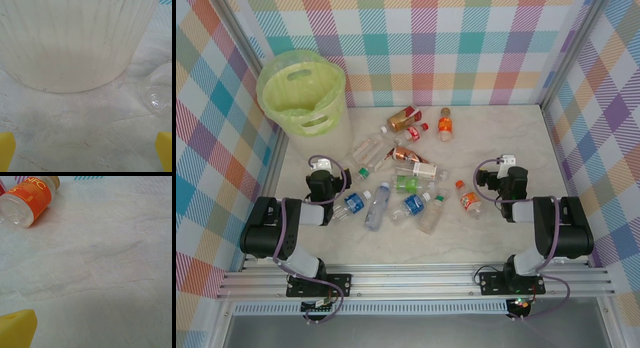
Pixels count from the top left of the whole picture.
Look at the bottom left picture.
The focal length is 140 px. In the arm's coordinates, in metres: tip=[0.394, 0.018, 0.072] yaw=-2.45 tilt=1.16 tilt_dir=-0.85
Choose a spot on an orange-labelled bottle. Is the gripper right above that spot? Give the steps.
Orange-labelled bottle: at (26, 200)
Going straight down, the gripper lands at: (109, 336)
Error right in the picture ≈ -0.124 m
Error up in the picture ≈ 0.184 m
Picture right, in the arm's axes = (cos(yaw), sin(yaw)) = (cos(-2.45), sin(-2.45)) = (-0.770, -0.638)
Picture up, in the arm's axes = (-sin(yaw), cos(yaw)) = (0.638, -0.770)
Move = error right × picture right + error up × picture up = -0.124 × (-0.770, -0.638) + 0.184 × (0.638, -0.770) = (0.213, -0.063) m
Goal = tip + move = (0.394, 0.018) + (0.213, -0.063) = (0.607, -0.045) m
Length of the move = √(0.213² + (-0.063)²) = 0.222 m
Lined up (within 0.02 m)? 0.222 ≥ 0.02, so no
